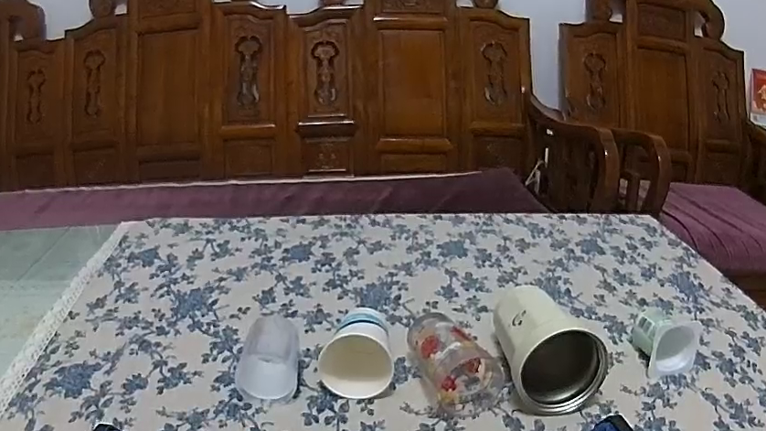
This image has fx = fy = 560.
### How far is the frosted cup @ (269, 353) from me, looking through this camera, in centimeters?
51.7 centimeters

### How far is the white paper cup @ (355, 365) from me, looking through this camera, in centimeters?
52.6 centimeters

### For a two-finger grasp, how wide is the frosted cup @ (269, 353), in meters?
0.056 meters

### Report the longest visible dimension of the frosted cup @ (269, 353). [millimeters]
86 millimeters

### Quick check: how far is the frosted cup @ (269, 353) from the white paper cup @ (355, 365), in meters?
0.082 meters

